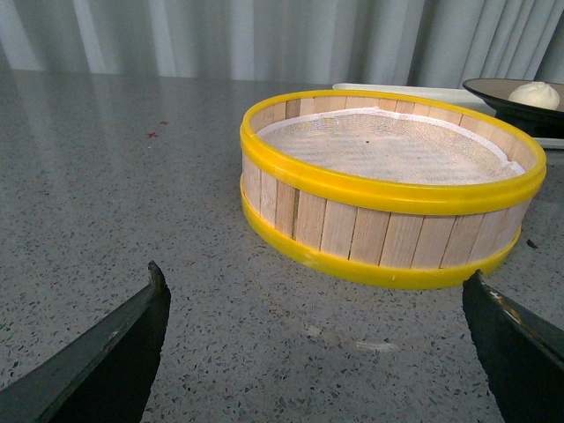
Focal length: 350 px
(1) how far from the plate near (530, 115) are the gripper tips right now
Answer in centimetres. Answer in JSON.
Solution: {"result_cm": 42.3}
